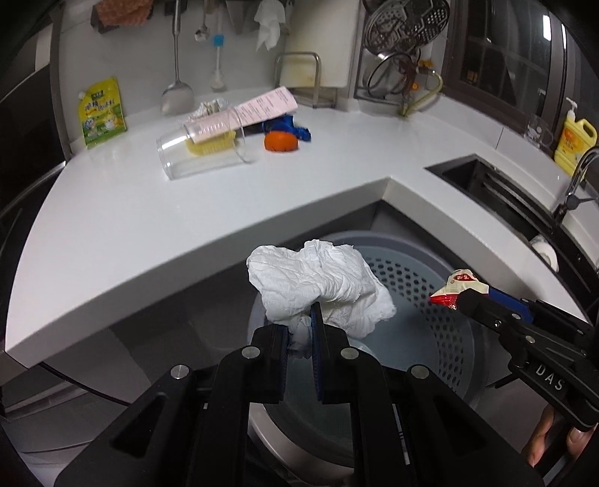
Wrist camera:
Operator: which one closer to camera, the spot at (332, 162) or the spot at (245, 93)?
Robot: the spot at (332, 162)
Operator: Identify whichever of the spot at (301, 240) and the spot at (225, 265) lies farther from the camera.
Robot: the spot at (301, 240)
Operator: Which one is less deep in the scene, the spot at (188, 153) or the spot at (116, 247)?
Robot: the spot at (116, 247)
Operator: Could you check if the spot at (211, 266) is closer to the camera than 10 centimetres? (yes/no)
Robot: no
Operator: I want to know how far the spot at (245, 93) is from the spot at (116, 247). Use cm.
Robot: 67.5 centimetres
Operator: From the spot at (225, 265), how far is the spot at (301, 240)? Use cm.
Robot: 9.3 centimetres
